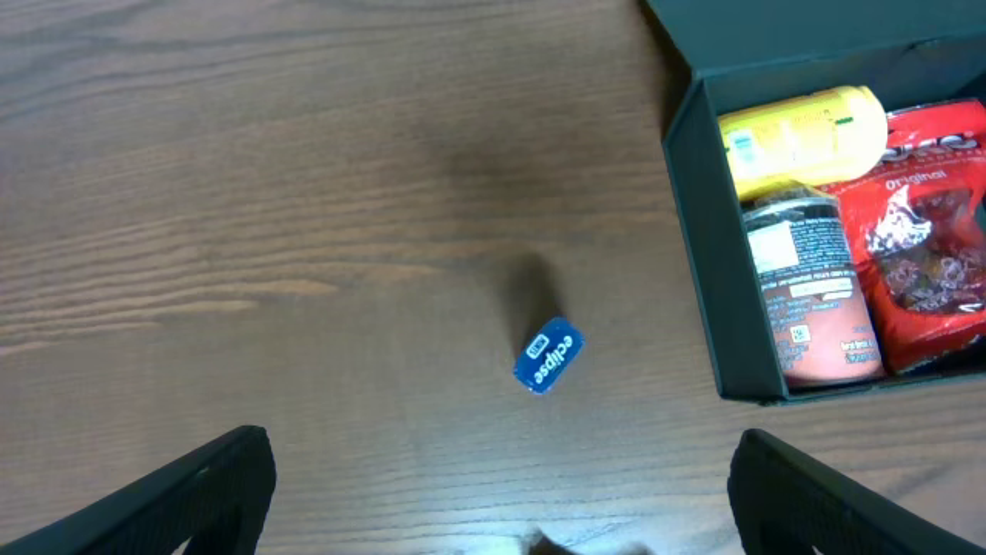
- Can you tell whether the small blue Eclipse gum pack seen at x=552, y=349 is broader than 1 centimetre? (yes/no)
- yes
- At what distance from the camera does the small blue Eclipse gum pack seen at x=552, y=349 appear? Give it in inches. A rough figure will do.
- The small blue Eclipse gum pack seen at x=552, y=349 sits about 10 inches away.
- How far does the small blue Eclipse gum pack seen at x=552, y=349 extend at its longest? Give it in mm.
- 38 millimetres end to end.
